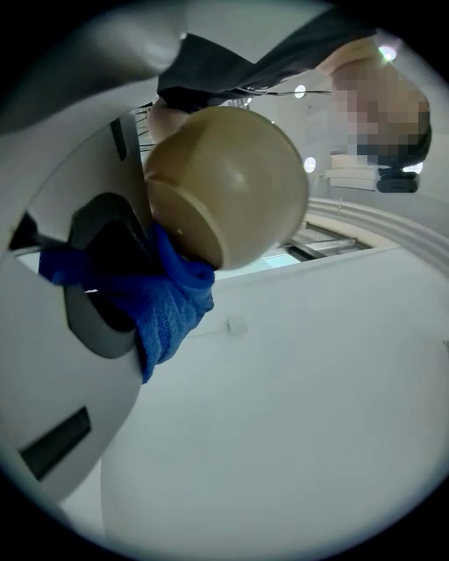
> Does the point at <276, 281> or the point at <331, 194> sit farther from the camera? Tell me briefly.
The point at <331, 194>, by depth.
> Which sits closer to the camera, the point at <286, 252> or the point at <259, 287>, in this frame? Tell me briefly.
That's the point at <259, 287>.
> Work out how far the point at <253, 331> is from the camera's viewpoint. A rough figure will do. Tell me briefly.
22 inches or so.
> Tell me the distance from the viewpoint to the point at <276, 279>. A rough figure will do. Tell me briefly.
It's about 34 inches away.
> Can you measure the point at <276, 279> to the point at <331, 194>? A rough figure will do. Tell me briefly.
Approximately 169 inches.
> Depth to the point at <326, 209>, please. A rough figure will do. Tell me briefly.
123 inches.
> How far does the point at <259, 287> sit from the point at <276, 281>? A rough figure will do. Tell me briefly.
5 inches or so.
